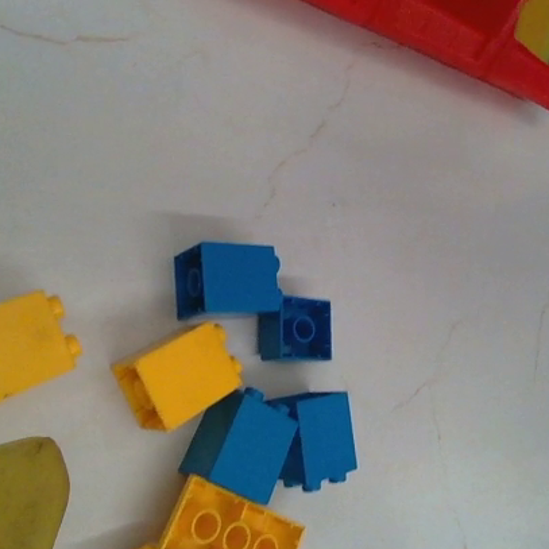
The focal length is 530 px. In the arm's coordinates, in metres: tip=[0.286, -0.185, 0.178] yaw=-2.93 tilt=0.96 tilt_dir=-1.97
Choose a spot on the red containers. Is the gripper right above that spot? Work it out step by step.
Red containers: at (428, 4)
Going straight down, the gripper lands at: (80, 443)
Error right in the image ≈ 0.174 m
Error up in the image ≈ 0.277 m
Image right, in the arm's axes = (cos(yaw), sin(yaw)) = (cos(-2.93), sin(-2.93)) = (-0.978, -0.210)
Image up, in the arm's axes = (-sin(yaw), cos(yaw)) = (0.210, -0.978)
Move = error right · image right + error up · image up = 0.174 · (-0.978, -0.210) + 0.277 · (0.210, -0.978) = (-0.112, -0.307) m
Target = tip + move = (0.286, -0.185) + (-0.112, -0.307) = (0.174, -0.492) m
Length of the move = √((-0.112)² + (-0.307)²) = 0.327 m
Lined up (within 0.02 m)? 0.327 ≥ 0.02, so no
